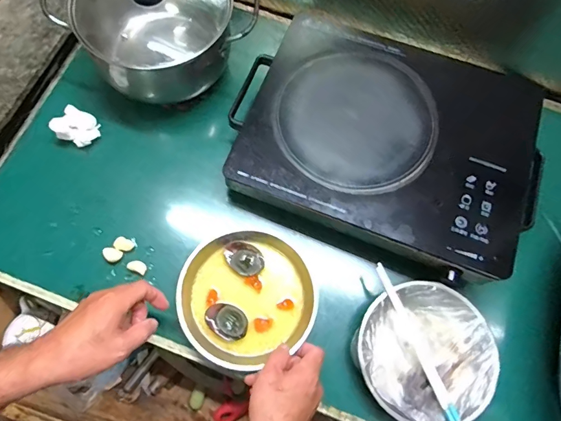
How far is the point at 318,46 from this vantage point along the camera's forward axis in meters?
0.602

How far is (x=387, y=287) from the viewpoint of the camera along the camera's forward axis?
522mm

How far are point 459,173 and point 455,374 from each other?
0.857 ft

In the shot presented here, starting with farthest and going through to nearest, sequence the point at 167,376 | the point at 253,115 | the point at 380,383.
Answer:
the point at 167,376
the point at 253,115
the point at 380,383

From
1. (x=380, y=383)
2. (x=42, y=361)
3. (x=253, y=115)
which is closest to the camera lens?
(x=42, y=361)

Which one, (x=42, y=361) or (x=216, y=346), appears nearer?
(x=42, y=361)

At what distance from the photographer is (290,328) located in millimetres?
518

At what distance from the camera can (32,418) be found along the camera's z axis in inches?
20.29

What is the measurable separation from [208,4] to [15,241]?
1.585ft

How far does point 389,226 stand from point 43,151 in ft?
1.705

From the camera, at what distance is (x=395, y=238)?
0.510m

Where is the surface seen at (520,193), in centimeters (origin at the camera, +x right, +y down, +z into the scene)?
(32.2, -2.3, 54.8)

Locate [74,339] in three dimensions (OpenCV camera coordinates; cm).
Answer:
(-19.7, 12.3, 35.9)

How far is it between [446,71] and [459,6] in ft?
0.534

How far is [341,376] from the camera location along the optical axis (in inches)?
20.90

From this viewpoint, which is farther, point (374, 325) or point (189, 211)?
point (189, 211)

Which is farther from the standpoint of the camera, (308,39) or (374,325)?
(308,39)

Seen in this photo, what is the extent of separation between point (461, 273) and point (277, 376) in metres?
0.277

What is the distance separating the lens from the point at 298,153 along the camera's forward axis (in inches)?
21.26

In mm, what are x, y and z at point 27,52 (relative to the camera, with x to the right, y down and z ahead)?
(-444, -278, 654)

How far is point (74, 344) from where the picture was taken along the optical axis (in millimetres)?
357

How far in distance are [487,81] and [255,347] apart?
0.509m

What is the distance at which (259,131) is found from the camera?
21.48 inches
